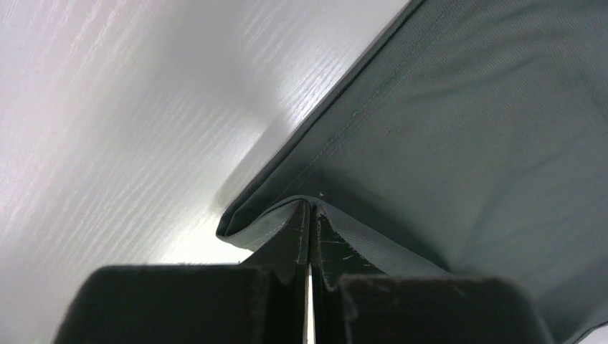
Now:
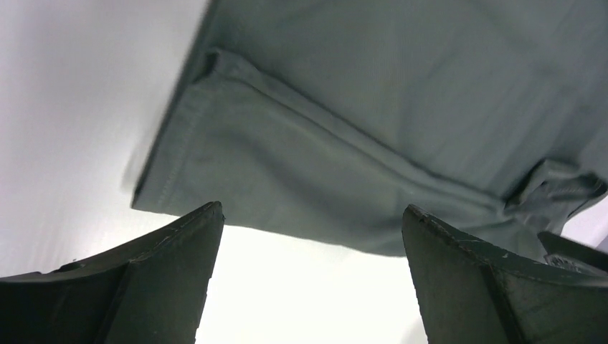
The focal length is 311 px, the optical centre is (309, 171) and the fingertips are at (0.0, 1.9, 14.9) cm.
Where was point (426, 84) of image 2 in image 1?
[523, 177]
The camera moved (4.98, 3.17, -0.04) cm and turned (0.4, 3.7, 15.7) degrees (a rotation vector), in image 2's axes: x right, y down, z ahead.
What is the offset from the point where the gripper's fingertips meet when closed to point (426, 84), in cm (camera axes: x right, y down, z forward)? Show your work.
Same point in image 1: (523, 177)
Lens distortion: small
With the camera's turn undone = (523, 177) rotated by (-0.4, -3.7, -15.7) degrees = (489, 126)
Disparity in x = 489 - 426 = 63 px
Pixels from centre = 489 - 309 = 180 px
Depth = (focal length * move right - pixels from centre * move ahead) / disparity = (311 * 4.98 - 180 * (-0.04)) / 63 = (1548.78 - (-7.2)) / 63 = 1555.98 / 63 = 24.7 cm
Right of the camera ≈ 9.5 cm
Down from the camera ≈ -7.0 cm
From the fingertips = (right, down, depth) - fingertips = (9.5, -7.0, 24.7) - (0.0, 1.9, 14.9) = (9.5, -8.9, 9.8) cm
Between the fingers? no
